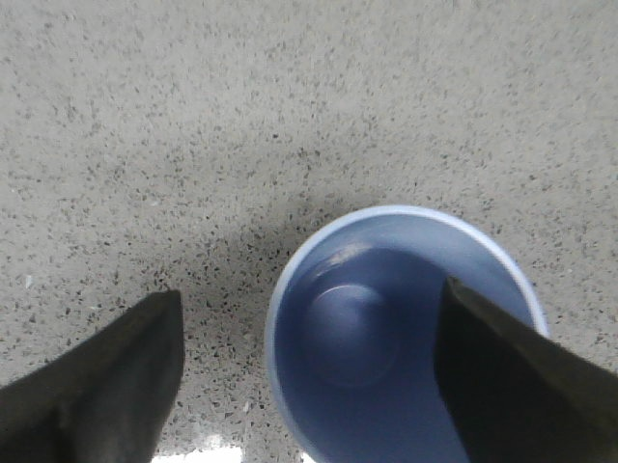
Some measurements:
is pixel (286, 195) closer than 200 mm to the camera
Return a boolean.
false
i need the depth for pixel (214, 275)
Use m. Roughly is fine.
about 0.23 m
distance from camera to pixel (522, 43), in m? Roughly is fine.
about 0.28 m
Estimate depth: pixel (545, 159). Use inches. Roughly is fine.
about 10 in
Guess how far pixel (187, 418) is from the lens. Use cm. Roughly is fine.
about 22 cm
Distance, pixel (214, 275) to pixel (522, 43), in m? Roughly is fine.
about 0.22 m
